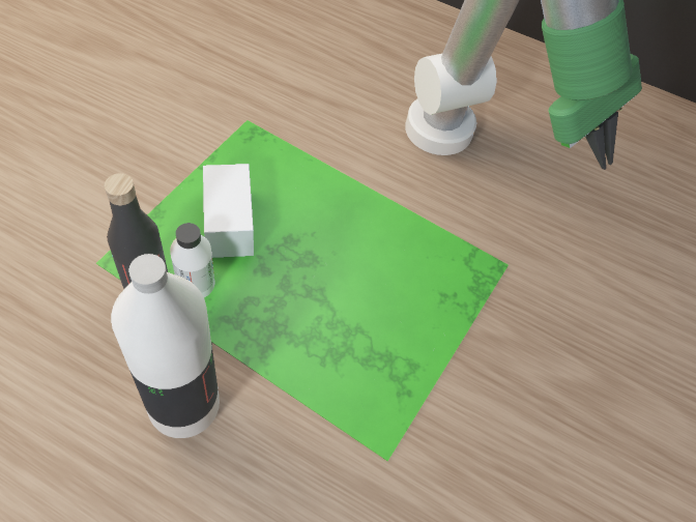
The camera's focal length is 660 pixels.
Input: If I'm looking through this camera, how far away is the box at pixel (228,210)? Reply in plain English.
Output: About 89.0 cm.
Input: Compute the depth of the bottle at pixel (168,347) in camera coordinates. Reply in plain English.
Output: The depth is 58.5 cm.
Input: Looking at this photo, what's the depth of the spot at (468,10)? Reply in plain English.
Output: 87.0 cm, roughly.
